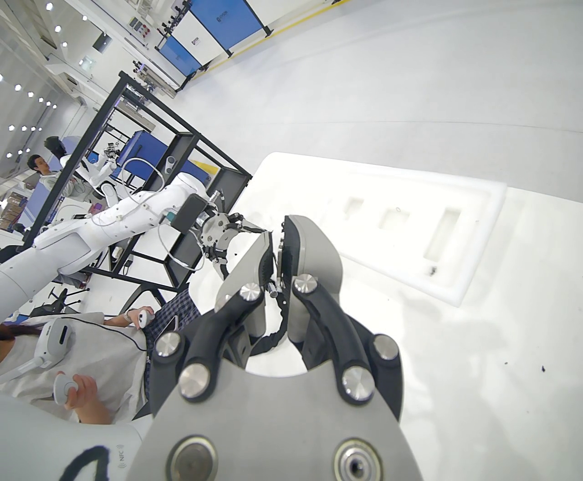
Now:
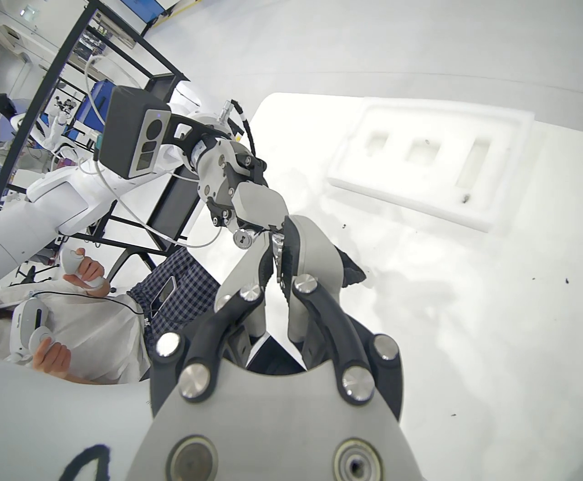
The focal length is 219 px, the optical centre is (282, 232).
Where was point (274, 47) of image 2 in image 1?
[291, 99]
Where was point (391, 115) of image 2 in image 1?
[368, 182]
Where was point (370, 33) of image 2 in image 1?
[377, 85]
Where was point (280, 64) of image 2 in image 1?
[296, 114]
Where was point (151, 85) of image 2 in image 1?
[177, 140]
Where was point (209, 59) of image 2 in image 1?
[236, 110]
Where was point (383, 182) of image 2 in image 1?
[357, 247]
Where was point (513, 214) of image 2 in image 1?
[485, 289]
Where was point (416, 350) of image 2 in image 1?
hidden
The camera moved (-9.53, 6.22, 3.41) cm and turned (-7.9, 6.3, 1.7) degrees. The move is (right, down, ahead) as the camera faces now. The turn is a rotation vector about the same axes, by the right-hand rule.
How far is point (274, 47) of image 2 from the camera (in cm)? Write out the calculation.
Same point in image 1: (291, 99)
Lens distortion: too large to triangulate
Estimated depth ≈ 172.9 cm
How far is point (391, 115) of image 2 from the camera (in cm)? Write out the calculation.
Same point in image 1: (368, 182)
Lens distortion: too large to triangulate
Estimated depth ≈ 43.5 cm
